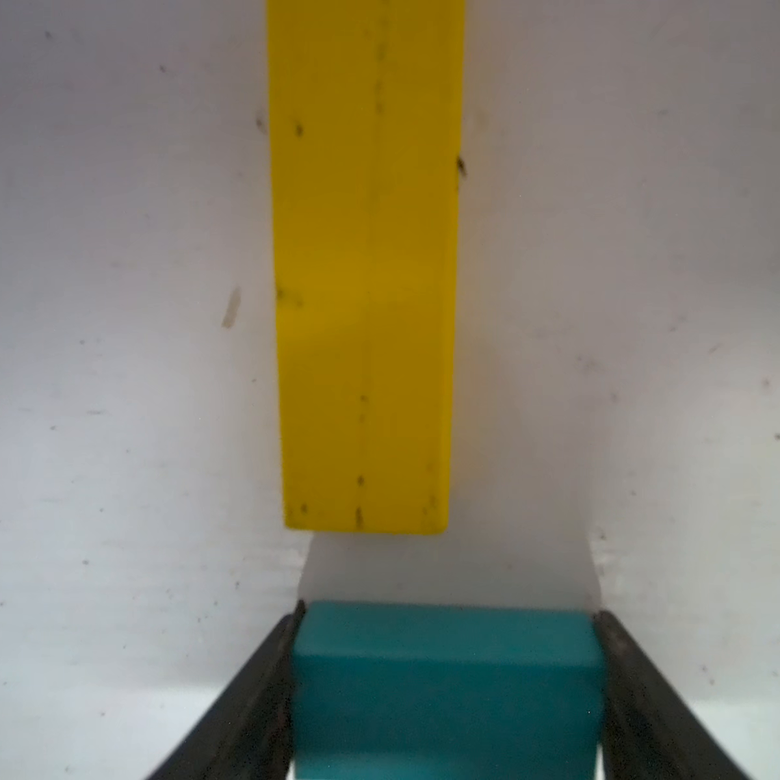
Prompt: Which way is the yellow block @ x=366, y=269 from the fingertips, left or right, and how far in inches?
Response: left: 0.5

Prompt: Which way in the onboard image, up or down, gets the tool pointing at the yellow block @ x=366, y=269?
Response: up

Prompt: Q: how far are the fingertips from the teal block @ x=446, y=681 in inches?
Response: 0.7

